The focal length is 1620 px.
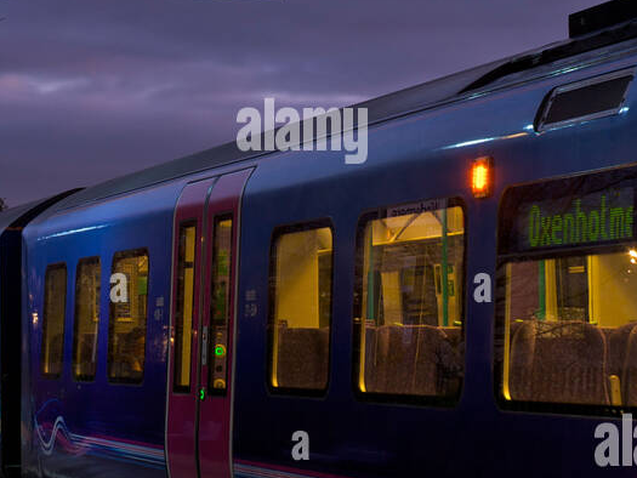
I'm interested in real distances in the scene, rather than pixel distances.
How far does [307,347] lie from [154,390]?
113 inches

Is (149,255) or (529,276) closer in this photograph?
(529,276)

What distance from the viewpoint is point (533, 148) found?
777 centimetres

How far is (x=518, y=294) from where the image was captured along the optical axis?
7.78 m

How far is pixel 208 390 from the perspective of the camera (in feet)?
37.8

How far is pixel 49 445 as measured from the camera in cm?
1555

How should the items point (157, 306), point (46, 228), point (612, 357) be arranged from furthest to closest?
1. point (46, 228)
2. point (157, 306)
3. point (612, 357)

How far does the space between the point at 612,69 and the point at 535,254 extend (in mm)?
946

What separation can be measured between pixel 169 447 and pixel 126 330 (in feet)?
4.65

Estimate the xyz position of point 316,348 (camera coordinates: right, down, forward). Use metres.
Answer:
(-0.02, 0.67, 9.98)

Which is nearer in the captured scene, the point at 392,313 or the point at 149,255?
the point at 392,313

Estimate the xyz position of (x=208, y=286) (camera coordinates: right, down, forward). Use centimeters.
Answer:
(-80, 35, 1170)

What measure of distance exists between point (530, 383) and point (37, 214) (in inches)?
409

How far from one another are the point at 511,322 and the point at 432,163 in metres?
1.24

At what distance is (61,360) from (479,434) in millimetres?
7978

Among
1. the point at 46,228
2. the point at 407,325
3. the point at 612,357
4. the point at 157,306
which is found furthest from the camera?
the point at 46,228

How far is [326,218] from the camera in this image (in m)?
9.91

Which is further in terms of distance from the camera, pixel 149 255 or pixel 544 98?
pixel 149 255

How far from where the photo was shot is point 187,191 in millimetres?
12383

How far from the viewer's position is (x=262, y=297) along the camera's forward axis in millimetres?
10733

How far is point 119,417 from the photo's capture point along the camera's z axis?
13.5m

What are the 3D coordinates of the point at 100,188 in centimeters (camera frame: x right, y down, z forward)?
(-209, -48, 1550)

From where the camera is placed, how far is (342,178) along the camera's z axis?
9784mm
